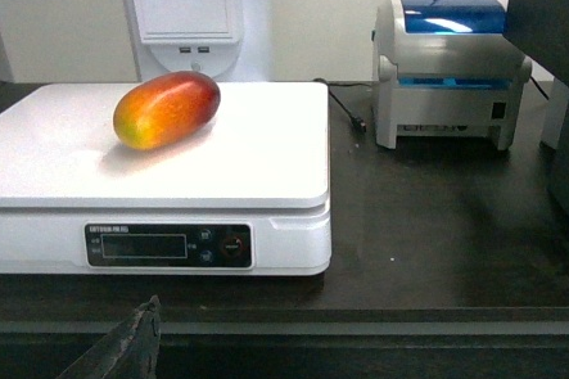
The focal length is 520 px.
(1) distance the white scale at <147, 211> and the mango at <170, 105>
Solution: 10.0 cm
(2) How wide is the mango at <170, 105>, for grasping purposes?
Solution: 6.0 cm
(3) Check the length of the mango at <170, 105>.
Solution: 10.0 cm
